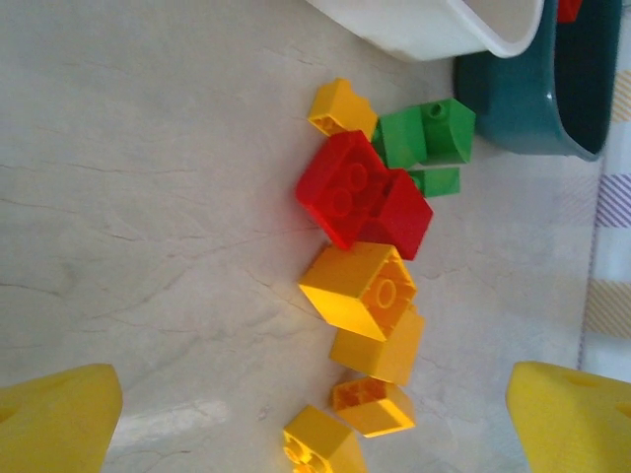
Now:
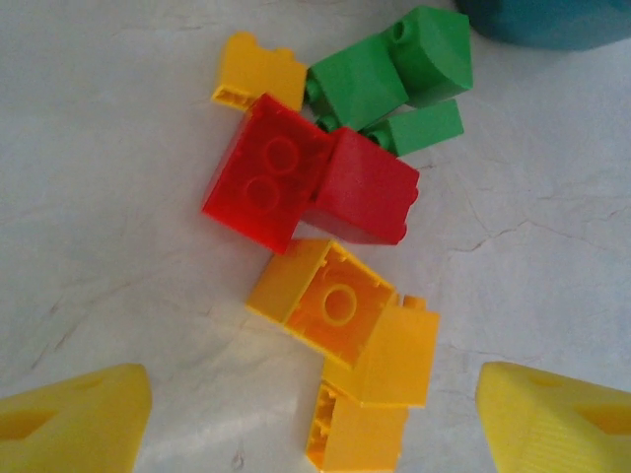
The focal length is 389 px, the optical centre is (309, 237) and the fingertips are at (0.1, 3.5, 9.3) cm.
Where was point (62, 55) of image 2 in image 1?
[222, 55]
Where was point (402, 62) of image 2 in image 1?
[430, 131]
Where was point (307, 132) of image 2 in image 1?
[375, 165]
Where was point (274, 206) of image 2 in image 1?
[347, 212]
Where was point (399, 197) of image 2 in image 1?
[420, 227]
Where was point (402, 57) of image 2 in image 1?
[431, 128]
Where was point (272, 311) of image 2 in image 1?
[340, 290]
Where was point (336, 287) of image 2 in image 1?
[387, 280]
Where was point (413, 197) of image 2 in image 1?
[425, 230]
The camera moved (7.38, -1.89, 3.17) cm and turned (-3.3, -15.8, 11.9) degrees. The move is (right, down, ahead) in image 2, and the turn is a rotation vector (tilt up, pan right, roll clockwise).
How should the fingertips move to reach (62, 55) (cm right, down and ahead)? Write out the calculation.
In image 1: (222, 55)
Lens distortion: small
With the camera's turn undone = (222, 55) rotated by (3.3, 15.8, -11.9) degrees = (292, 45)
Parallax in x = 292 − 62 = 230 px
Pixels from centre = 292 − 309 = -17 px
Depth = (focal length × move right − pixels from centre × move ahead) ÷ parallax = (389 × 7.38 − (-17) × 3.17) ÷ 230 = (2870.82 − (-53.89)) ÷ 230 = 2924.71 ÷ 230 = 12.7 cm
Right of the camera = (x − centre x) × depth ÷ focal length = (62 − 309) × 12.7 ÷ 389 = -8.1 cm
Down from the camera = (y − centre y) × depth ÷ focal length = (55 − 237) × 12.7 ÷ 389 = -5.9 cm
Offset = (right, down, depth) − fingertips = (-8.1, -5.9, 12.7) − (0.1, 3.5, 9.3) = (-8.2, -9.4, 3.4) cm
Between the fingers? no
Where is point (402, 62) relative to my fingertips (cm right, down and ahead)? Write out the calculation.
In image 1: (430, 131)
Lens distortion: small
With the camera's turn undone = (430, 131) rotated by (3.3, 15.8, -11.9) degrees = (533, 52)
Parallax in x = 533 − 402 = 131 px
Pixels from centre = 533 − 309 = 224 px
Depth = (focal length × move right − pixels from centre × move ahead) ÷ parallax = (389 × 7.38 − 224 × 3.17) ÷ 131 = (2870.82 − 710.08) ÷ 131 = 2160.74 ÷ 131 = 16.5 cm
Right of the camera = (x − centre x) × depth ÷ focal length = (402 − 309) × 16.5 ÷ 389 = 3.9 cm
Down from the camera = (y − centre y) × depth ÷ focal length = (62 − 237) × 16.5 ÷ 389 = -7.4 cm
Offset = (right, down, depth) − fingertips = (3.9, -7.4, 16.5) − (0.1, 3.5, 9.3) = (3.8, -10.9, 7.2) cm
Between the fingers? no
